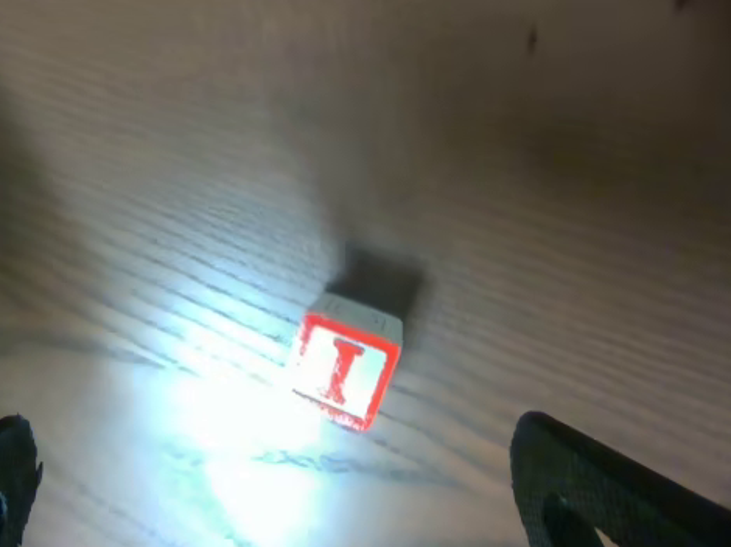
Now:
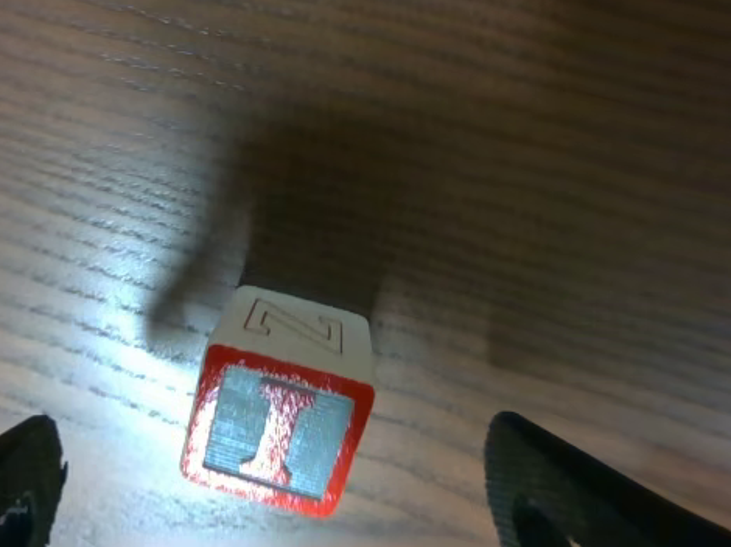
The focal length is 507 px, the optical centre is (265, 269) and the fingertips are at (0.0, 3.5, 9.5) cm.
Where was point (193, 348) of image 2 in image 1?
[290, 333]
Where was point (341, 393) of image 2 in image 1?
[379, 350]
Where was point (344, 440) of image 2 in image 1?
[379, 379]
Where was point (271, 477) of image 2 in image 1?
[333, 401]
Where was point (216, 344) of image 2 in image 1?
[311, 315]
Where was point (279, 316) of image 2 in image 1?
[346, 307]
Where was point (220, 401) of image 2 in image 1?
[310, 350]
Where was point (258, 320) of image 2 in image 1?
[334, 307]
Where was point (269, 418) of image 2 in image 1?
[337, 363]
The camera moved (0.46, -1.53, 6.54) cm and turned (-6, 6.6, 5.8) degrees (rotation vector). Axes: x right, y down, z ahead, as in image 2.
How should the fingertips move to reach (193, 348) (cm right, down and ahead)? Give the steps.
In image 1: (290, 333)
Lens distortion: small
Without the rotation = (290, 333) rotated by (6, -6.6, -5.8) degrees = (235, 280)
Shift in y = 280 − 348 = -68 px
Pixels from centre = 280 − 269 = 11 px
Depth = (focal length × move down − pixels from centre × move ahead) / shift = (507 × (-1.53) − 11 × 6.54) / (-68) = (-775.71 − 71.94) / (-68) = -847.65 / (-68) = 12.5 cm
Right of the camera = (x − centre x) × depth / focal length = (193 − 265) × 12.5 / 507 = -1.8 cm
Down from the camera = (y − centre y) × depth / focal length = (348 − 269) × 12.5 / 507 = 1.9 cm
Offset = (right, down, depth) − fingertips = (-1.8, 1.9, 12.5) − (0.0, 3.5, 9.5) = (-1.8, -1.6, 3.0) cm
Between the fingers? no
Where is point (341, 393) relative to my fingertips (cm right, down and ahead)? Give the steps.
In image 1: (379, 350)
Lens distortion: small
Without the rotation = (379, 350) rotated by (6, -6.6, -5.8) degrees = (323, 287)
Shift in y = 287 − 393 = -106 px
Pixels from centre = 287 − 269 = 18 px
Depth = (focal length × move down − pixels from centre × move ahead) / shift = (507 × (-1.53) − 18 × 6.54) / (-106) = (-775.71 − 117.72) / (-106) = -893.43 / (-106) = 8.4 cm
Right of the camera = (x − centre x) × depth / focal length = (341 − 265) × 8.4 / 507 = 1.3 cm
Down from the camera = (y − centre y) × depth / focal length = (393 − 269) × 8.4 / 507 = 2.1 cm
Offset = (right, down, depth) − fingertips = (1.3, 2.1, 8.4) − (0.0, 3.5, 9.5) = (1.3, -1.4, -1.1) cm
Between the fingers? maybe
